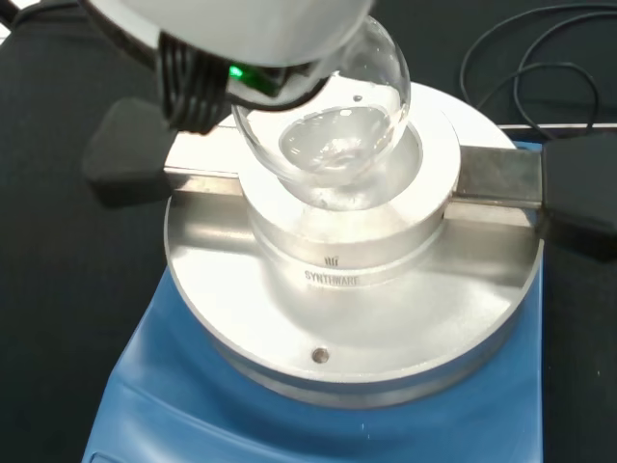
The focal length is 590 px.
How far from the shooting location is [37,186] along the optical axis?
365mm

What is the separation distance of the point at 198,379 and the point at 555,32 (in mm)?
352

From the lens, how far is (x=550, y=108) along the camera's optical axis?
0.379m

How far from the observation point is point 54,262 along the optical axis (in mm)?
332

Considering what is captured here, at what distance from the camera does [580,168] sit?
19.6 centimetres

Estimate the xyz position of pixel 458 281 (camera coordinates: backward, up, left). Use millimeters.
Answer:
(-206, -17, -51)

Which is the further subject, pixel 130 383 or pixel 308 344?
pixel 130 383

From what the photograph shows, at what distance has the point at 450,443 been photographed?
206mm

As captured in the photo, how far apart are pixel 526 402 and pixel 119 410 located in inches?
5.86

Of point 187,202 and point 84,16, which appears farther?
point 84,16

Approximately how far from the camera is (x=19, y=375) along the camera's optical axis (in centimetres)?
29.4

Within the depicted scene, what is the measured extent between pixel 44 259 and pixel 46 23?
0.225 metres

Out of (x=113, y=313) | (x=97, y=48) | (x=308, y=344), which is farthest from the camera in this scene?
(x=97, y=48)

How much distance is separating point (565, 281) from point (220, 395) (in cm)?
18.8

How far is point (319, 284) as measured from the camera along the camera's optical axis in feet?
0.682

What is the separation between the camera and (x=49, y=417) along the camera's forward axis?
0.924ft

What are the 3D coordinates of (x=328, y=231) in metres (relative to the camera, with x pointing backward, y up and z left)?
(-0.191, 0.000, -0.006)

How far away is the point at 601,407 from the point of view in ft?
0.878

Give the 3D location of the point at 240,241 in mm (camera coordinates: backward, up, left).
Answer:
(-222, -3, 27)

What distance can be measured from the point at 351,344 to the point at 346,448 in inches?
1.58

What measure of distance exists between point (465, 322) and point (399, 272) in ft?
0.090

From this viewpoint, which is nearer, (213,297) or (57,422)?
(213,297)

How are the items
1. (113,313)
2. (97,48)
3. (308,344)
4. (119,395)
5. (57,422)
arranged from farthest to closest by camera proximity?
(97,48) > (113,313) > (57,422) > (119,395) > (308,344)
